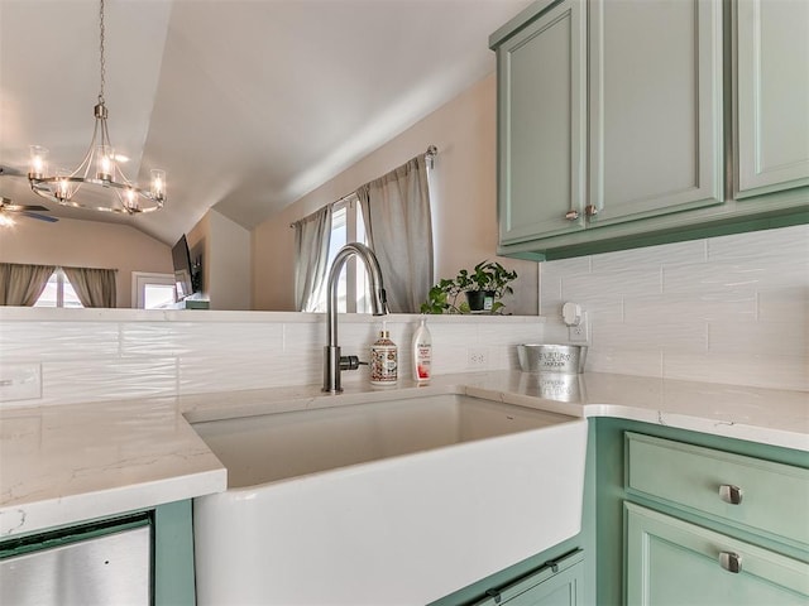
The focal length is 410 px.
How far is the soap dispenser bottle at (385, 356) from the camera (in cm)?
114.6
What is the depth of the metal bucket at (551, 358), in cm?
143.6
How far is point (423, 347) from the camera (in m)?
1.229
